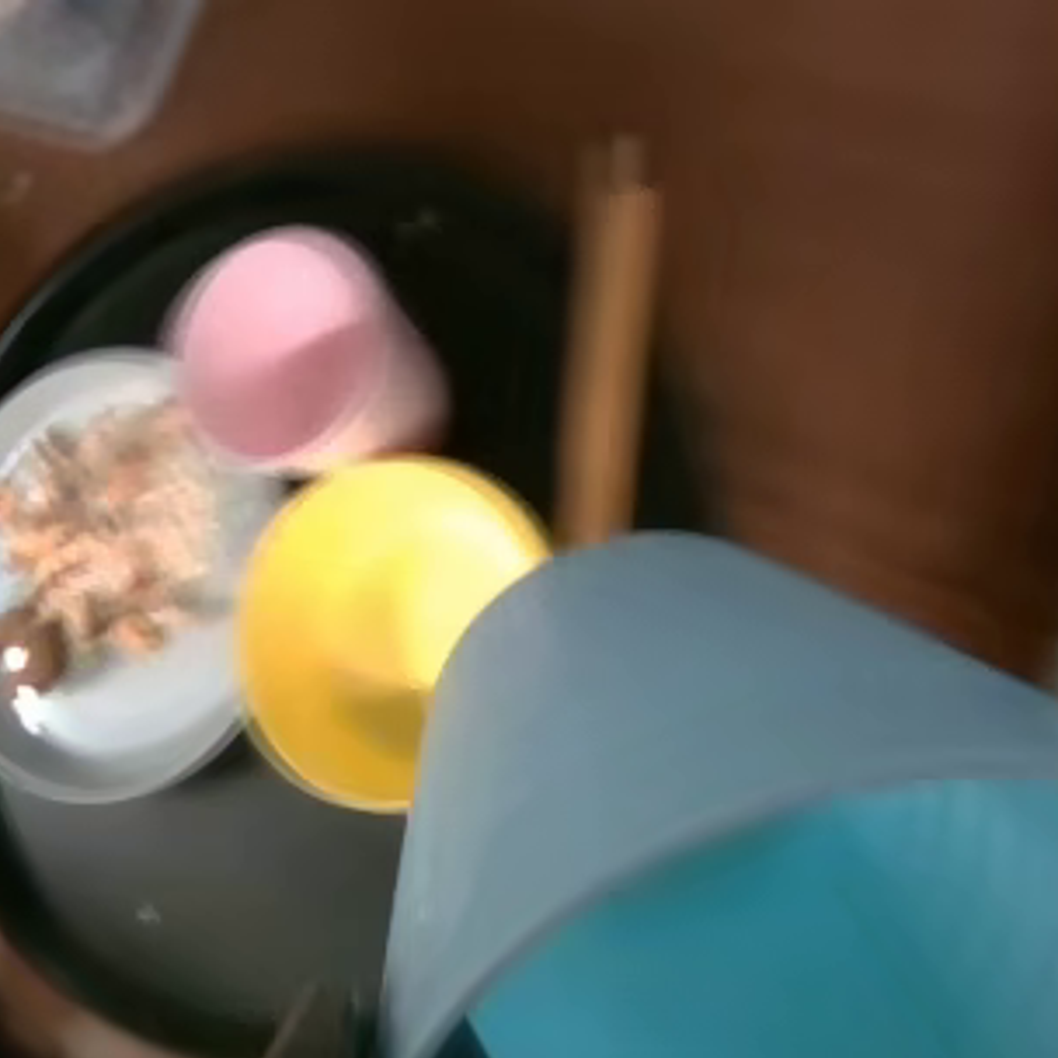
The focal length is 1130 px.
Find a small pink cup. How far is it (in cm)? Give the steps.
Position in the image: (297, 346)
Edge pixels: (261, 234), (341, 464)
Size in pixels = sqrt((341 - 261)^2 + (464 - 234)^2) = 244 px
True size ≈ 8.2 cm
Distance from the camera = focal length * true size / size in pixels = 1130 * 8.2 / 244 = 38.0 cm
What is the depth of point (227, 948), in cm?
45.6
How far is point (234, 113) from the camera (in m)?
0.491
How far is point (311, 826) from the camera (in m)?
0.444
